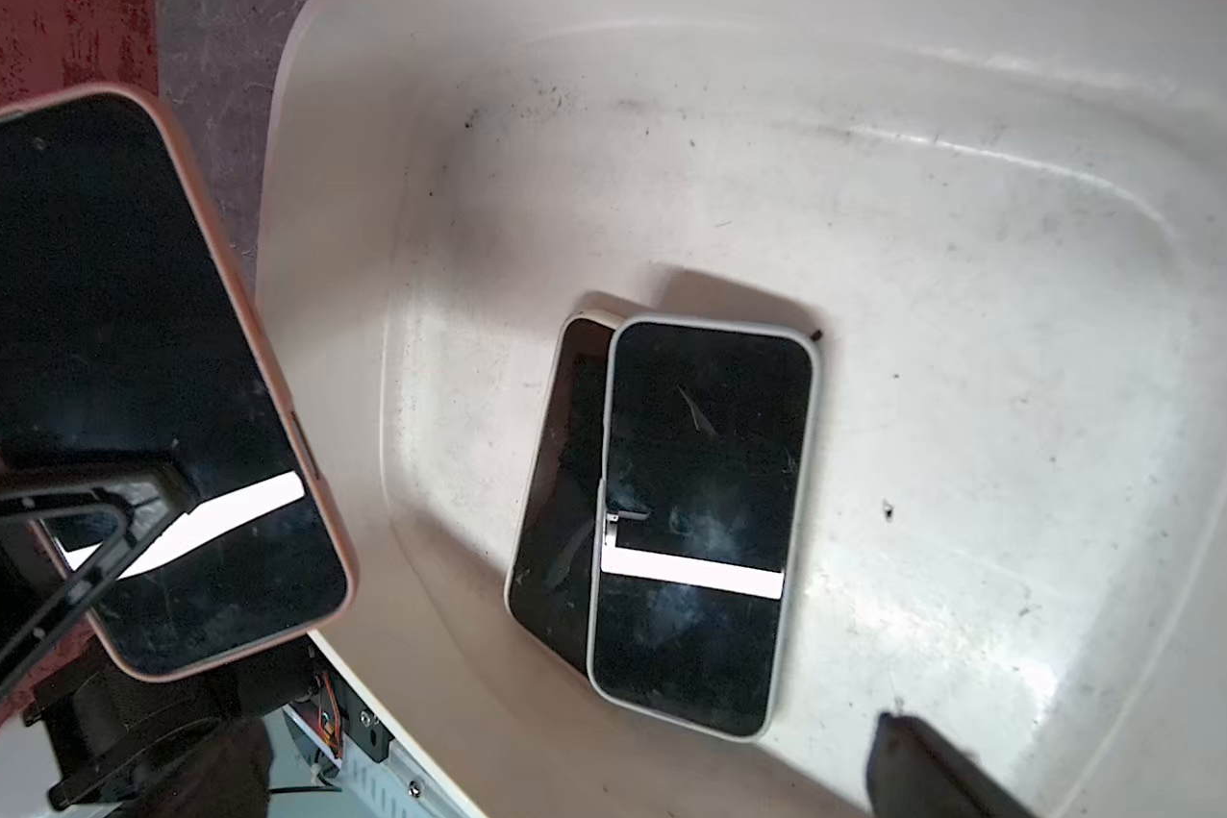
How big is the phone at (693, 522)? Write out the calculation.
Real size ≈ 14.9 cm
Endpoints: (669, 719), (719, 322)
Size in pixels = √((719 − 669)² + (719 − 322)²) = 400 px
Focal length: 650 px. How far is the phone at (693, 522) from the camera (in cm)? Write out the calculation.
Distance from the camera = focal length × real size / size in pixels = 650 × 14.9 / 400 = 24.2 cm
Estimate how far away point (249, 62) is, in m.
0.440
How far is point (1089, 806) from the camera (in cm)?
17.8
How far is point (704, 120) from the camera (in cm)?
24.1
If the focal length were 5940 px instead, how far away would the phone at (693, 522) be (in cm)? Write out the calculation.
Distance from the camera = focal length × real size / size in pixels = 5940 × 14.9 / 400 = 221.3 cm
